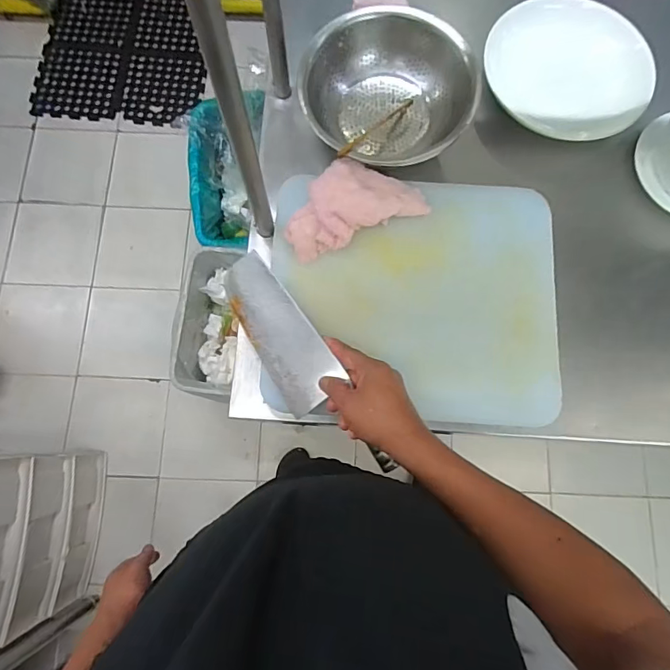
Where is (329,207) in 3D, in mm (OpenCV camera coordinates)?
(-7, -165, 590)

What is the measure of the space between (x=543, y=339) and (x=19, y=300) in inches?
61.51

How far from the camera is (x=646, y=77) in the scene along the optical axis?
67.9 cm

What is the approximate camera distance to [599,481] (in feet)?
4.719

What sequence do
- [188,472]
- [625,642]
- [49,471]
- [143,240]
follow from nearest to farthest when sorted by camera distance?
1. [625,642]
2. [49,471]
3. [188,472]
4. [143,240]

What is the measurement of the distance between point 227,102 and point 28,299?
1383 mm

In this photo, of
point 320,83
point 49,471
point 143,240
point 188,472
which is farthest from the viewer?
point 143,240

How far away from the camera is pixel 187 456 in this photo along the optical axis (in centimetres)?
139.3

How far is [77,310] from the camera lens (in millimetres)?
1486

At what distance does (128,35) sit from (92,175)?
55.8 centimetres

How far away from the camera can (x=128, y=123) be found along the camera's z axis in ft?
5.432

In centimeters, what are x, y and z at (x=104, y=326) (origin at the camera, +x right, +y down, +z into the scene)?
(-74.7, -2.9, 148.0)

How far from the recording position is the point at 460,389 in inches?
24.16

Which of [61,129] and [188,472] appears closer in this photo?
[188,472]

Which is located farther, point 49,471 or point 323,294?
point 49,471

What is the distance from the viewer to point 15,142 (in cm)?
159.5

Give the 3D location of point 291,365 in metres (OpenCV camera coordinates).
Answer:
(-0.054, 0.038, 0.566)

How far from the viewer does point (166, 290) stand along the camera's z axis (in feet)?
4.865

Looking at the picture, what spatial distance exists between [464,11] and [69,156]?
4.514 ft

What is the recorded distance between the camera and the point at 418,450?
1.518ft

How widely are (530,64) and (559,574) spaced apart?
66.9 centimetres

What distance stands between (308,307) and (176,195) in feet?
3.756

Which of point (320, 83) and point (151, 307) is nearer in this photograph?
point (320, 83)
